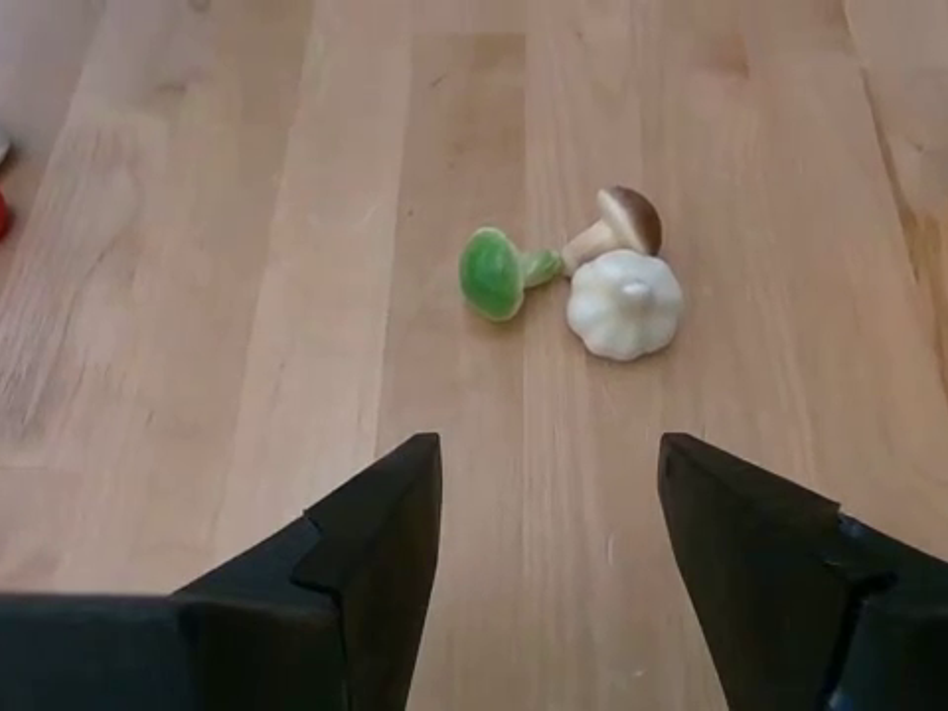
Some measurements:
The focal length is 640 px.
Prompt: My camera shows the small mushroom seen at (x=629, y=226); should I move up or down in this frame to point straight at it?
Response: up

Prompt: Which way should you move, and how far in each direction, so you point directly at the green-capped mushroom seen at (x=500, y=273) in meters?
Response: left by 0.009 / up by 0.012

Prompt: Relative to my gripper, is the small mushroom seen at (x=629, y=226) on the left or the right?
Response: right

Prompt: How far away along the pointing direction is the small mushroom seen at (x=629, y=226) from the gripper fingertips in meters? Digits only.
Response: 0.115

